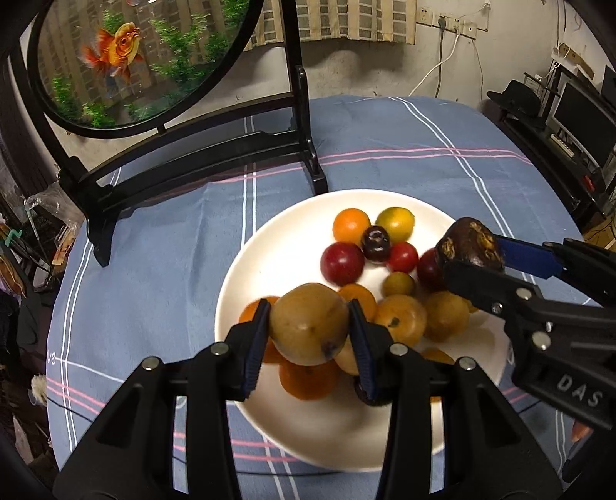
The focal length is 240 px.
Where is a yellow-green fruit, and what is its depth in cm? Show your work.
Location: (396, 219)
Edges: (385, 209), (409, 237)
Apparent size = √((409 - 385)² + (237 - 209)²) = 37 px
Physical size ≈ 3.5 cm
Distance = focal length × physical size / apparent size = 240 × 3.5 / 37 = 22.7 cm
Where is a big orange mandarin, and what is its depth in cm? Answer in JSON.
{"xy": [351, 223], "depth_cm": 21.1}
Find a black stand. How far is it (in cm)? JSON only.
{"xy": [107, 200], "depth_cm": 26.4}
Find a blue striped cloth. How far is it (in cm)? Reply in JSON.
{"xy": [435, 151], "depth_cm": 29.5}
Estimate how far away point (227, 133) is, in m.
0.382
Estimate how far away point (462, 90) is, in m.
0.758
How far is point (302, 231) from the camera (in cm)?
23.2
